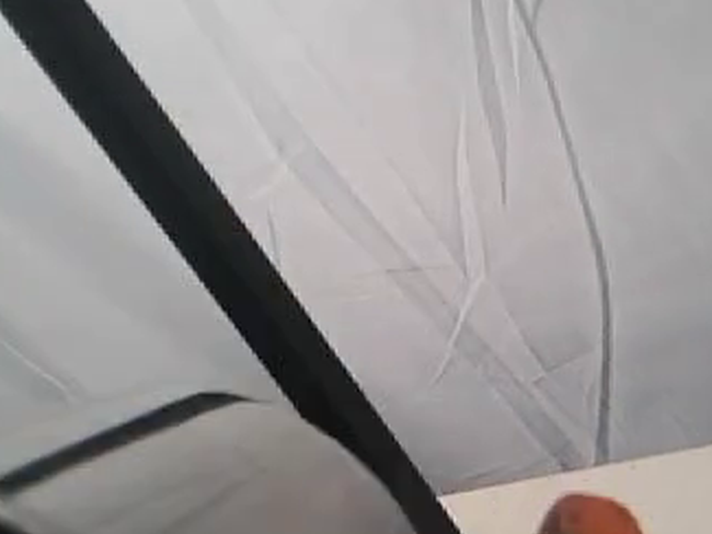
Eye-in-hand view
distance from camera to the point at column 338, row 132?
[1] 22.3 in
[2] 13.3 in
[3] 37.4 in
1
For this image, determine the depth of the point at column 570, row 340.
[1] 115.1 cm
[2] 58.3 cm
2
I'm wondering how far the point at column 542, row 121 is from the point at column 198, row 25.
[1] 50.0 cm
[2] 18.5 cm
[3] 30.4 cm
2
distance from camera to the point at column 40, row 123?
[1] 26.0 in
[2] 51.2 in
1
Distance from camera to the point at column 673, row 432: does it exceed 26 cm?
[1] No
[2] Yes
2
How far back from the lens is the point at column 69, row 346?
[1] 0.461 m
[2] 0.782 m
2
